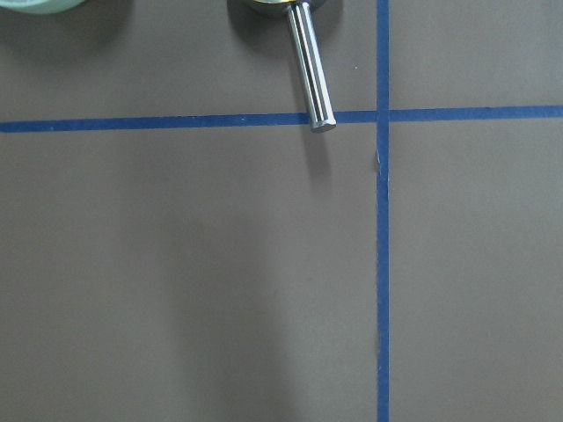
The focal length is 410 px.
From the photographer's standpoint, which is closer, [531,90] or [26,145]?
[531,90]

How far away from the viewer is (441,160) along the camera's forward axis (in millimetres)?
341

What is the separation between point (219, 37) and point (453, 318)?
312mm

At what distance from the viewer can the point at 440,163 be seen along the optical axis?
341mm

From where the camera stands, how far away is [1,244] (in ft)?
1.198

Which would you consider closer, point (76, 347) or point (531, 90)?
point (531, 90)

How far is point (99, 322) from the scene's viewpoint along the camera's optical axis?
0.364 meters

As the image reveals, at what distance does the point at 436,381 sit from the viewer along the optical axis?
1.149ft

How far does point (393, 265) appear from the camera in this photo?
347 mm

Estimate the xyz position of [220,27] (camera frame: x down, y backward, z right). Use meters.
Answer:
(-0.154, -0.345, -0.053)

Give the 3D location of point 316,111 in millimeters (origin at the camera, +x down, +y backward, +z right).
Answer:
(-70, -288, 24)

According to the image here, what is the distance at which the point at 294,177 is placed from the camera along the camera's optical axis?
348 mm

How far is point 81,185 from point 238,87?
163 mm

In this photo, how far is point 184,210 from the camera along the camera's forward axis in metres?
0.355

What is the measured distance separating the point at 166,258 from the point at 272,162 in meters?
0.126

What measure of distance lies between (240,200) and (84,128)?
15.0cm

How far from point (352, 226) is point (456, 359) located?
145 millimetres

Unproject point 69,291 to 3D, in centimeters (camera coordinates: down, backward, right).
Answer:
(7.3, -36.4, -19.1)

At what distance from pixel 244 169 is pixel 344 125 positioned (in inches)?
3.64

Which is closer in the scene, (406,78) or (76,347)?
(406,78)

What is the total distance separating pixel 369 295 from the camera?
13.77 inches
